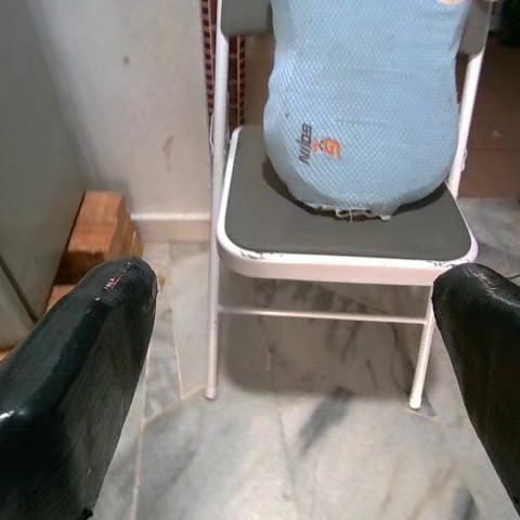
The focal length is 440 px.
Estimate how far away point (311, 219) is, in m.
0.641
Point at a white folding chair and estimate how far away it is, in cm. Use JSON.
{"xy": [336, 233], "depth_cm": 62.2}
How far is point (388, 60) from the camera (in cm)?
62.4
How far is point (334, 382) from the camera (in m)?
0.899
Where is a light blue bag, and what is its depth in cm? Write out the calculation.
Pixel: (364, 103)
Opposite edges: (267, 98), (458, 111)
Apparent span = sqrt((458 - 267)^2 + (111 - 98)^2) = 191 px
Actual span ≈ 28.3 cm
Distance from the camera = focal length * actual span / apparent span = 440 * 28.3 / 191 = 65.2 cm
